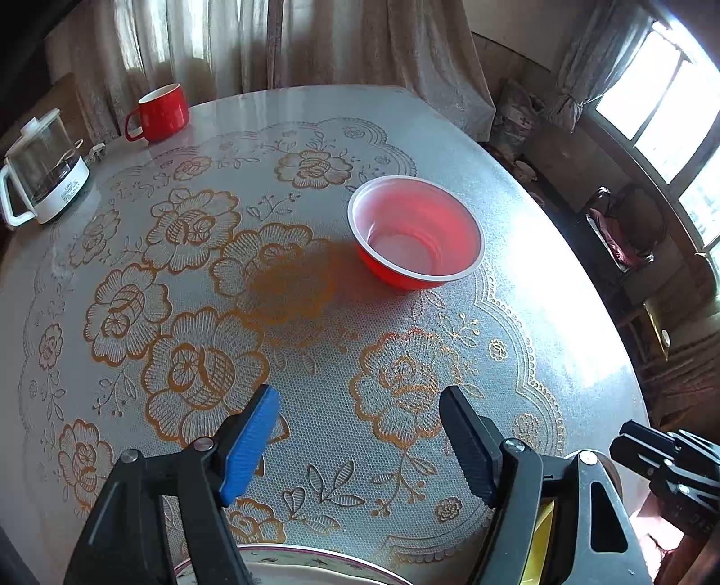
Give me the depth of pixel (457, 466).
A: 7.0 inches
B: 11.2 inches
A
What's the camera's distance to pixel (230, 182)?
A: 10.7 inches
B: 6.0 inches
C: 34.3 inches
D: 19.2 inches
A
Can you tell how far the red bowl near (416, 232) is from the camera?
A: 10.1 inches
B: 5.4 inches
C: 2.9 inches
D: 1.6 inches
A
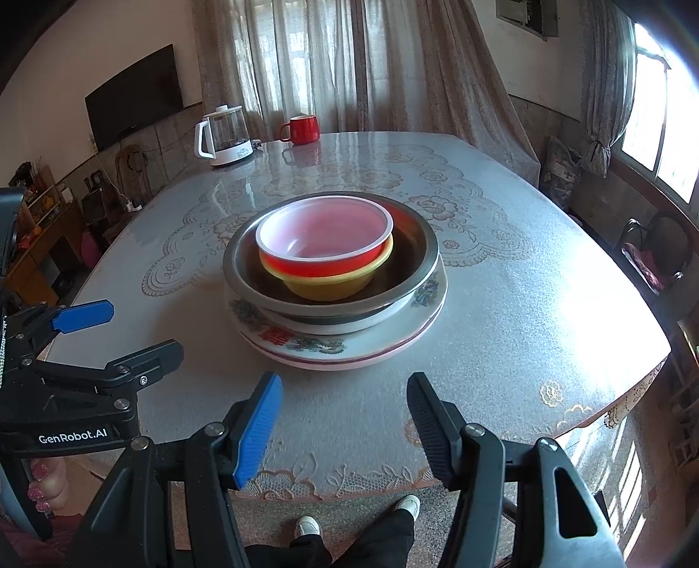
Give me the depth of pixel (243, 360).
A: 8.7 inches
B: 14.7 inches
A
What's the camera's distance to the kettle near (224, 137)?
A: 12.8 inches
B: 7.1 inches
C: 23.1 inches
C
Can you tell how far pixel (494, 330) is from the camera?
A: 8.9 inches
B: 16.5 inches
A
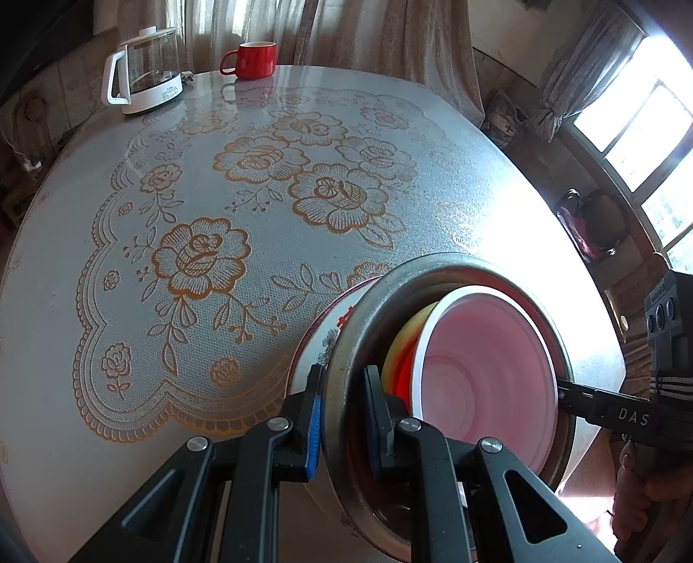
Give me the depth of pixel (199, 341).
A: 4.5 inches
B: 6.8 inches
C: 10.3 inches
B
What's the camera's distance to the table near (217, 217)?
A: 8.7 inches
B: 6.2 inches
A
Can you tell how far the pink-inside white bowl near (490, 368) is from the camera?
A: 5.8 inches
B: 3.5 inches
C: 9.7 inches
A
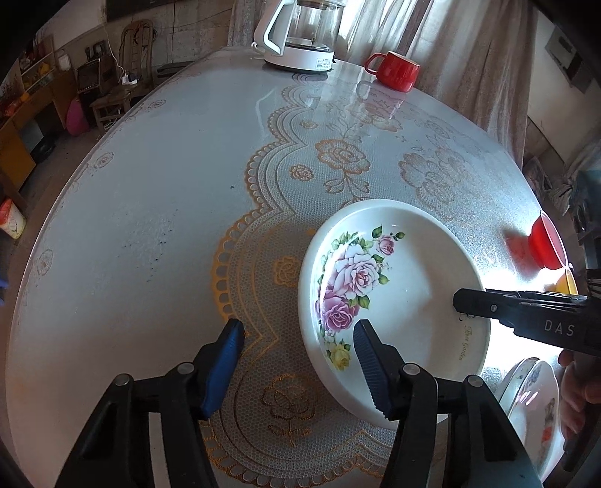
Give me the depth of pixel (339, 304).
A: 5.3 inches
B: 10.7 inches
A
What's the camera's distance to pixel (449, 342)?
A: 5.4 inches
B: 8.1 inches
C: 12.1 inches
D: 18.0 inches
A
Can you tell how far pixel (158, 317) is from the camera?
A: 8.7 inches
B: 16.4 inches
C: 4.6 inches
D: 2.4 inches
C
